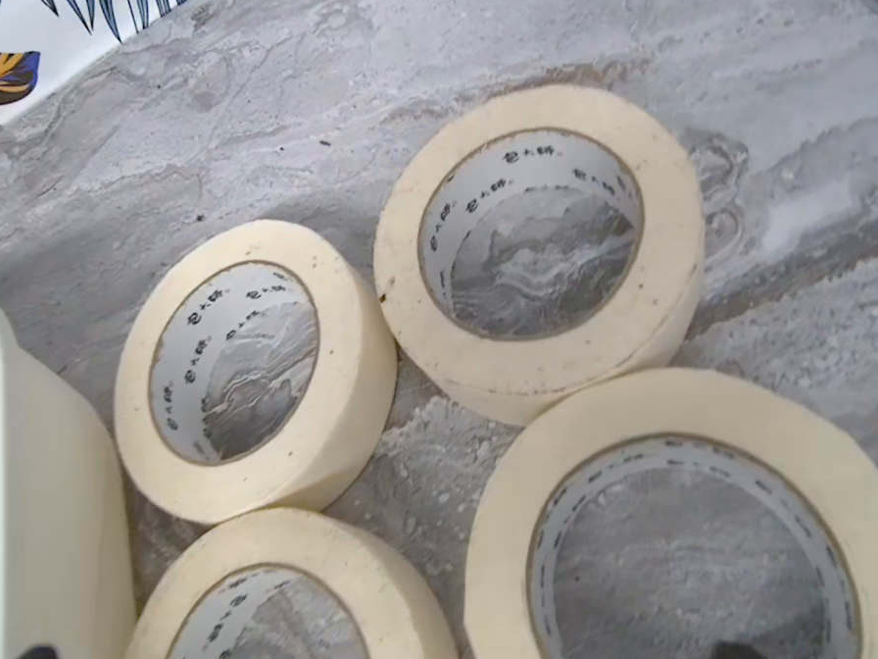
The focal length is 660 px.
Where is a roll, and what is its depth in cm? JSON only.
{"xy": [553, 138], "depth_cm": 25.4}
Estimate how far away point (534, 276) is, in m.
0.268
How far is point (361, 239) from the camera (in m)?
0.309
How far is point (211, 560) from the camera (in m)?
0.232
